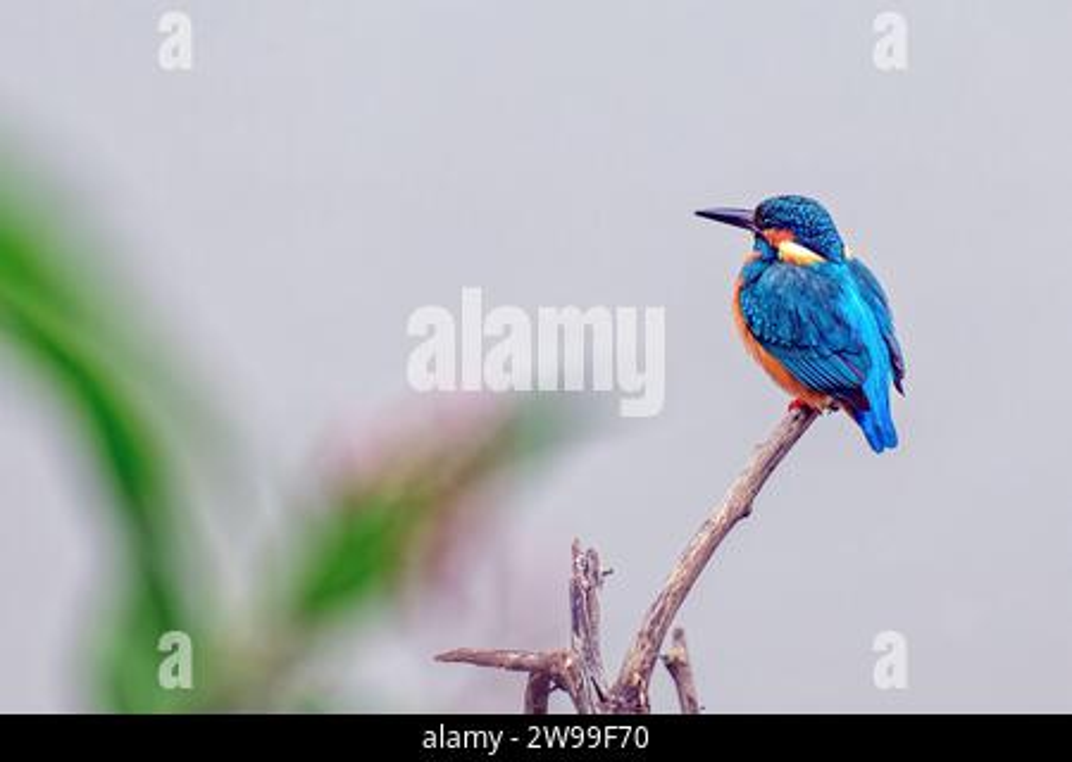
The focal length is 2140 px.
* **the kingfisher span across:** 6.9 cm
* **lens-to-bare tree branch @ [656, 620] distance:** 92.4 cm
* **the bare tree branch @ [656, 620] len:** 18.0 cm
